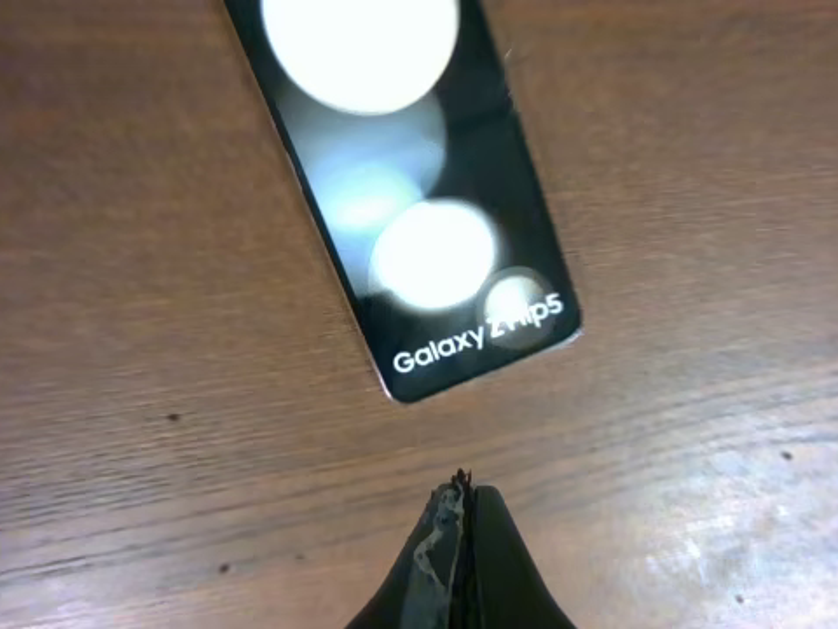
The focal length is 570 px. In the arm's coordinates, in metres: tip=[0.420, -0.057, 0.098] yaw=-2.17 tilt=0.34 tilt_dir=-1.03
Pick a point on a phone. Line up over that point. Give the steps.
Phone: pixel (377, 70)
Going straight down, the gripper lands at: (430, 368)
Error right in the image: about -0.017 m
Error up in the image: about 0.099 m
Image right, in the arm's axes = (cos(yaw), sin(yaw)) = (cos(-2.17), sin(-2.17)) = (-0.564, -0.826)
Image up, in the arm's axes = (-sin(yaw), cos(yaw)) = (0.826, -0.564)
Move = error right * image right + error up * image up = -0.017 * (-0.564, -0.826) + 0.099 * (0.826, -0.564) = (0.091, -0.042) m
Goal = tip + move = (0.420, -0.057) + (0.091, -0.042) = (0.511, -0.099) m
Length of the move = sqrt(0.091^2 + (-0.042)^2) = 0.100 m
Lined up before moving (within 0.02 m)? 0.100 >= 0.02, so no
